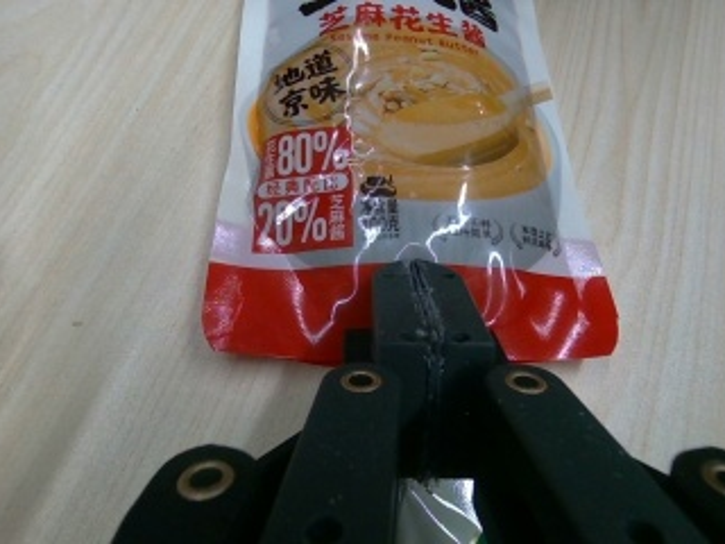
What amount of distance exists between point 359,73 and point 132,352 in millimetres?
83

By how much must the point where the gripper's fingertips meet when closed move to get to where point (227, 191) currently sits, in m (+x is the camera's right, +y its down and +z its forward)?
(-0.043, -0.026, 0.003)

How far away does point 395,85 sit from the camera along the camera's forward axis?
0.119 meters

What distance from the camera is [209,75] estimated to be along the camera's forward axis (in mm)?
138

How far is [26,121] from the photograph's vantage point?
12.6 centimetres

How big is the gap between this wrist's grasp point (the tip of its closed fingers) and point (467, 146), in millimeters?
40

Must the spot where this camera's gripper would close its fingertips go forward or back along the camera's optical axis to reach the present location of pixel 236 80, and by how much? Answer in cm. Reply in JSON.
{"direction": "forward", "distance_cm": 1.9}

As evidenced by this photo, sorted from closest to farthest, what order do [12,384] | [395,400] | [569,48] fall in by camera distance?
1. [395,400]
2. [12,384]
3. [569,48]

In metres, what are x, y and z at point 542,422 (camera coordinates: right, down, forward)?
(0.023, 0.019, 0.061)

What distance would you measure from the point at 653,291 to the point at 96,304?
0.134 m

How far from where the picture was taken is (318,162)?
0.111 metres

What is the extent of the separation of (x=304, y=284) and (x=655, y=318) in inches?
3.46

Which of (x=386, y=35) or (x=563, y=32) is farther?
(x=563, y=32)

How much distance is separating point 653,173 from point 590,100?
30 mm

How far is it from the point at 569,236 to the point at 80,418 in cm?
11.6

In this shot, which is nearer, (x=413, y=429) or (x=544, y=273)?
(x=413, y=429)

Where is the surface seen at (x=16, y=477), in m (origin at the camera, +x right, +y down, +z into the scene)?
(-0.066, 0.039, 0.094)

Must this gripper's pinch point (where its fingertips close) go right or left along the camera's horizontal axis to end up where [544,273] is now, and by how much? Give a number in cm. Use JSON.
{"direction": "right", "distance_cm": 3.0}

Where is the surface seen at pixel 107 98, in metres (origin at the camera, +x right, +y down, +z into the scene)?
(-0.068, -0.046, 0.131)

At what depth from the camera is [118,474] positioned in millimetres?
95

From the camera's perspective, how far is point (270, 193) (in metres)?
0.112

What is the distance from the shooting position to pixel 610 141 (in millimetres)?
144

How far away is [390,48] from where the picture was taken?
124 millimetres

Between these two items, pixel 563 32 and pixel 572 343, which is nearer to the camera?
pixel 572 343

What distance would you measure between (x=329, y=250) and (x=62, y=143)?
7.6 cm

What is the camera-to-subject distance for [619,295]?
123mm

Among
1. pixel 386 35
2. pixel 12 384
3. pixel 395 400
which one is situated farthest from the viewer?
pixel 386 35
